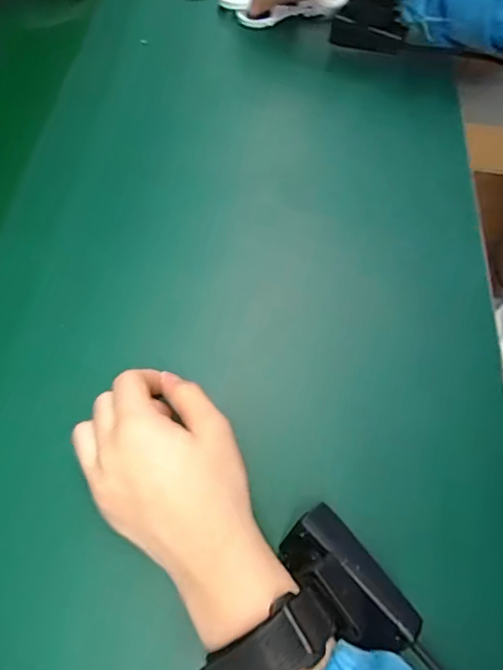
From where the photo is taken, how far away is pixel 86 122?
18.17 inches

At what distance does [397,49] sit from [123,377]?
0.424 metres

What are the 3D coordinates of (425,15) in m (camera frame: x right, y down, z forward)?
(0.157, -0.291, 0.399)

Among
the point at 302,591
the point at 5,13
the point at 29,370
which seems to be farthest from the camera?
the point at 5,13

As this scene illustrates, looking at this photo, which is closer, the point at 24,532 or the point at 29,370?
the point at 24,532

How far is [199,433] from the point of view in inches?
9.84

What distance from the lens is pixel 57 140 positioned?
44.9 centimetres

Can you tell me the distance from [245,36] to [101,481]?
1.630ft

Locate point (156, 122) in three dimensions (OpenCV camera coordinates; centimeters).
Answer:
(-11.1, -24.7, 49.4)

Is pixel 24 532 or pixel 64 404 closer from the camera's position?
pixel 24 532

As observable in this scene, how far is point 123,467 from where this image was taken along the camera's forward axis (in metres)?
0.239

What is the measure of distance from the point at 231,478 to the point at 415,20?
17.30 inches

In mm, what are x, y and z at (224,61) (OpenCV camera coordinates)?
(-31, -312, 486)

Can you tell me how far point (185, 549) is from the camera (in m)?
0.229

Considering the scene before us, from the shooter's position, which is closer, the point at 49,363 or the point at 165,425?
the point at 165,425

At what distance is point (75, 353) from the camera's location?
48.4 cm

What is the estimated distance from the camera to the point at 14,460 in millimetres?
444

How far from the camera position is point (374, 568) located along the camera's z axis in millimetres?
249

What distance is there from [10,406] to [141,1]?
0.495 meters

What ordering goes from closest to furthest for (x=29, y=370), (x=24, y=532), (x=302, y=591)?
(x=302, y=591) < (x=24, y=532) < (x=29, y=370)

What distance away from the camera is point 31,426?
0.460 meters

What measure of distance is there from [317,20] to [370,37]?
0.104 meters

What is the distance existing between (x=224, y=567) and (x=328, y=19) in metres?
0.558
